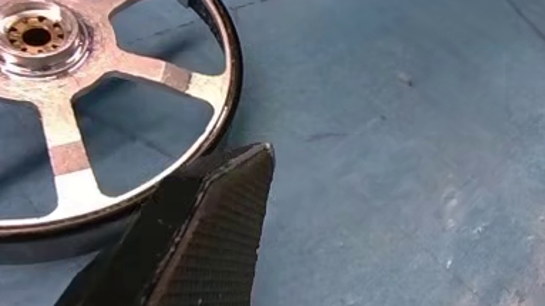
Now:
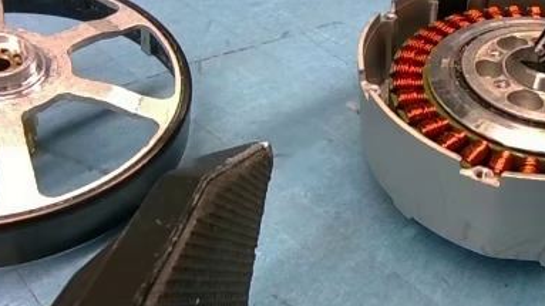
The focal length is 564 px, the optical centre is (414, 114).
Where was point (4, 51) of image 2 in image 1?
[42, 20]
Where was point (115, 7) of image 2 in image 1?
out of view
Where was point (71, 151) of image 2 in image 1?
[110, 116]
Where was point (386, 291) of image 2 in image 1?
[450, 299]
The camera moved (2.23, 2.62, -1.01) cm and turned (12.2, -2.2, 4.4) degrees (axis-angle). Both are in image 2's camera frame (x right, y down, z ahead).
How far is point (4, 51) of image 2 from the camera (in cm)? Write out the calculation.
Same point in image 1: (42, 20)
Lens distortion: too large to triangulate
Depth by eye ≈ 13.1 cm
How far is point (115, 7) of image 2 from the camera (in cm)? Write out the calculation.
Same point in image 1: out of view, so can't triangulate
Depth by eye ≈ 15.5 cm
